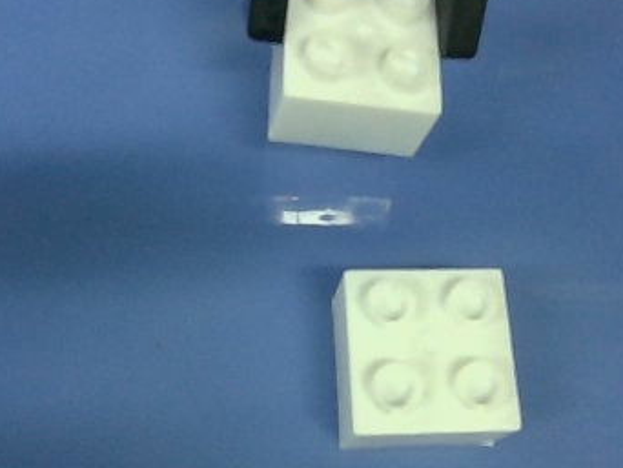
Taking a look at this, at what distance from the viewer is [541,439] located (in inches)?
6.93

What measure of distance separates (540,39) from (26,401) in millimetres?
148

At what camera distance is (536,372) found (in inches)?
7.14

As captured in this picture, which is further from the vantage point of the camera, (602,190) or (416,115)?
(602,190)

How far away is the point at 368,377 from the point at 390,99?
0.057m

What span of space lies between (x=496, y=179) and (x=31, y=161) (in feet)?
0.346

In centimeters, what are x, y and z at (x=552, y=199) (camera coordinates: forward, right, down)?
(19.7, 5.7, -0.8)

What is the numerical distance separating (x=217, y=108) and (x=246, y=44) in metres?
0.019

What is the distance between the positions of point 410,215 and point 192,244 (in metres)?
0.050

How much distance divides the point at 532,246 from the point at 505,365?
42mm

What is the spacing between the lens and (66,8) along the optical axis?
0.202 metres

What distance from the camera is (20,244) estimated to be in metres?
0.179

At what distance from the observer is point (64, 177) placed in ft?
0.611

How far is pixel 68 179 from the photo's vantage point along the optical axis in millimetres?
186

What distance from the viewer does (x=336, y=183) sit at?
192mm

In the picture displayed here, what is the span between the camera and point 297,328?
179mm

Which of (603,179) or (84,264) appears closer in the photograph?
(84,264)

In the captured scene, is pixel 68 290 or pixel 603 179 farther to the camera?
pixel 603 179

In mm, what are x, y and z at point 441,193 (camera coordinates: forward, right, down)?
(194, 30, -9)

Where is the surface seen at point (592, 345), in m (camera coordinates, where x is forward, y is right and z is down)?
(0.185, 0.062, 0.025)

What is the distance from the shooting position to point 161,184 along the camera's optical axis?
188 millimetres
